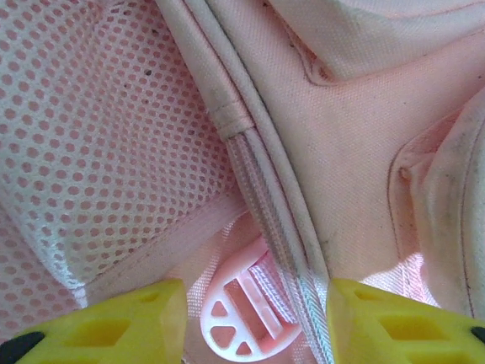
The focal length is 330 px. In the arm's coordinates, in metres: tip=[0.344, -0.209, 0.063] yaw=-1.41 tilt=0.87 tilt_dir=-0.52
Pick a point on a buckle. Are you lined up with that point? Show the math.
Buckle: at (240, 318)
Where the gripper would land if lowered straight down: (240, 292)
Offset right in the image ≈ 0.003 m
Offset up in the image ≈ -0.009 m
Image right, in the arm's axes = (cos(yaw), sin(yaw)) = (cos(-1.41), sin(-1.41)) = (0.160, -0.987)
Image up, in the arm's axes = (-sin(yaw), cos(yaw)) = (0.987, 0.160)
Move = offset right × image right + offset up × image up = 0.003 × (0.160, -0.987) + (-0.009) × (0.987, 0.160) = (-0.008, -0.004) m
Goal = tip + move = (0.344, -0.209) + (-0.008, -0.004) = (0.336, -0.213) m
Distance to move = √((-0.008)² + (-0.004)²) = 0.009 m
Lined up (within 0.02 m)? 0.009 < 0.02, so yes
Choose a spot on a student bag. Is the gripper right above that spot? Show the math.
Student bag: at (334, 140)
Where the gripper would land if lowered straight down: (240, 292)
Offset right in the image ≈ 0.012 m
Offset up in the image ≈ 0.042 m
Image right, in the arm's axes = (cos(yaw), sin(yaw)) = (cos(-1.41), sin(-1.41)) = (0.160, -0.987)
Image up, in the arm's axes = (-sin(yaw), cos(yaw)) = (0.987, 0.160)
Move = offset right × image right + offset up × image up = 0.012 × (0.160, -0.987) + 0.042 × (0.987, 0.160) = (0.043, -0.005) m
Goal = tip + move = (0.344, -0.209) + (0.043, -0.005) = (0.387, -0.214) m
Distance to move = √(0.043² + (-0.005)²) = 0.043 m
Lined up (within 0.02 m)? 0.043 ≥ 0.02, so no
